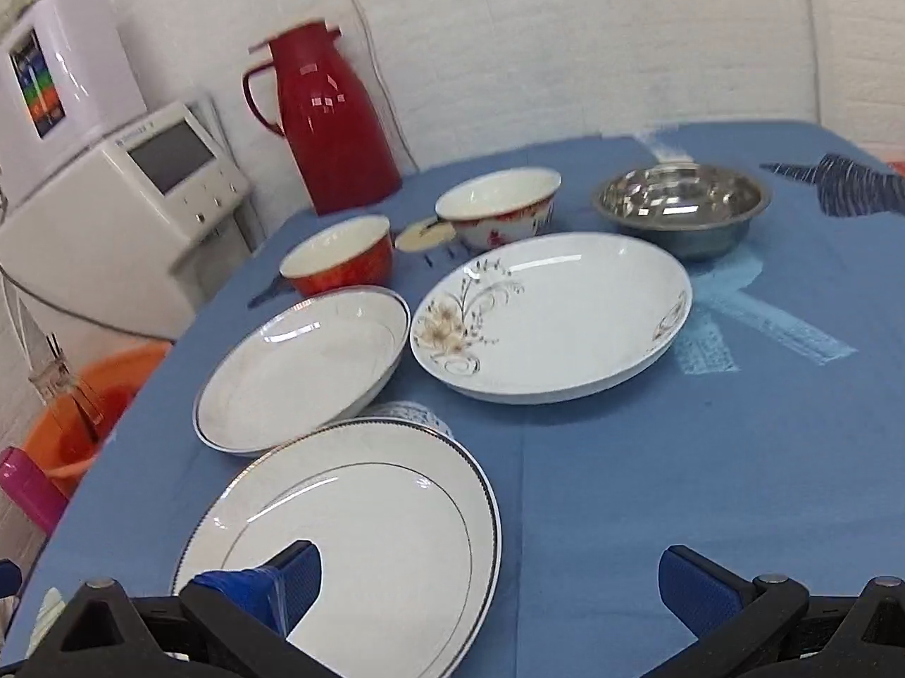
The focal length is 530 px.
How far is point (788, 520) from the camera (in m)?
0.21
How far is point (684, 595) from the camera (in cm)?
11.5
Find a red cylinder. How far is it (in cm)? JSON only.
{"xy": [329, 127], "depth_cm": 61.4}
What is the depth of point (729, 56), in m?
0.58
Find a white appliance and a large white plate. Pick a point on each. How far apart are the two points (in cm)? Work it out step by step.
White appliance: pixel (127, 241), depth ≈ 59.5 cm
Large white plate: pixel (557, 317), depth ≈ 35.9 cm
Offset across the image ≈ 60.9 cm
Depth offset = 59.5 − 35.9 = 23.6 cm
Distance = √(offset across the image² + depth offset²) = √(60.9² + 23.6²) = 65.3 cm
